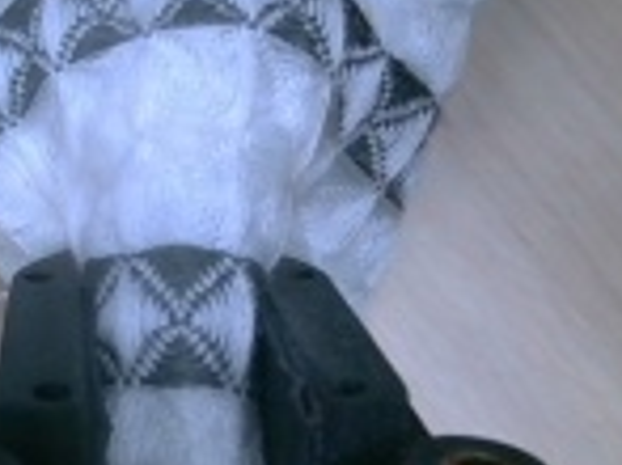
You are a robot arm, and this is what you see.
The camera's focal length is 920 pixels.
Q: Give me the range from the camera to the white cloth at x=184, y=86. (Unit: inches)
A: approx. 3.6 inches
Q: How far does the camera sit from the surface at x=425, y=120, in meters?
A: approx. 0.114 meters
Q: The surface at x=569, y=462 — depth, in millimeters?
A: approx. 128 millimeters
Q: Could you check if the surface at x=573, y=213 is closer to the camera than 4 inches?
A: no
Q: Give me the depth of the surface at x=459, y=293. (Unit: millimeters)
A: approx. 130 millimeters
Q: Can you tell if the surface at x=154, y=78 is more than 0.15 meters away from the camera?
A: no
